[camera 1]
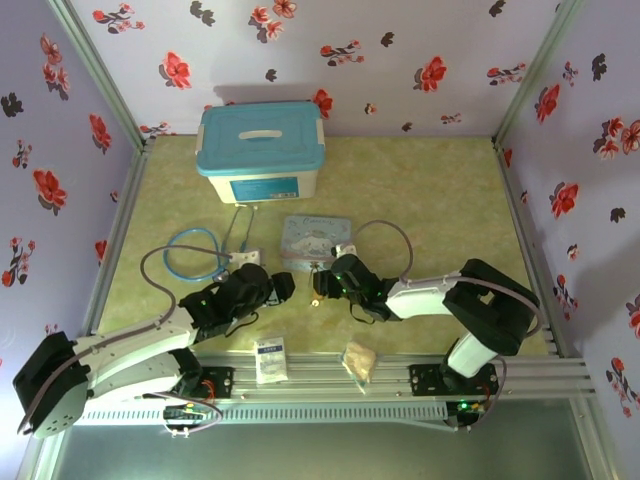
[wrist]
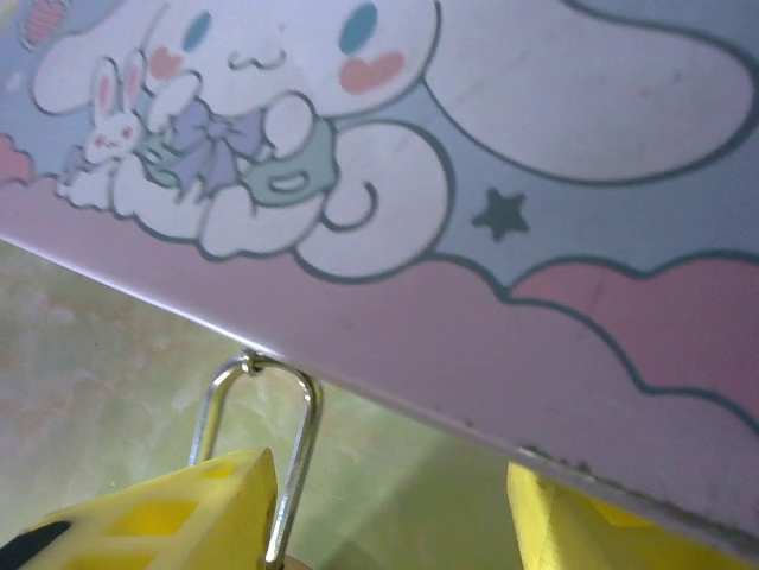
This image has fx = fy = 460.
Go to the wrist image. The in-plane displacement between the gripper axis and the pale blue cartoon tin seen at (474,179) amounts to 9 mm right and 61 mm up.
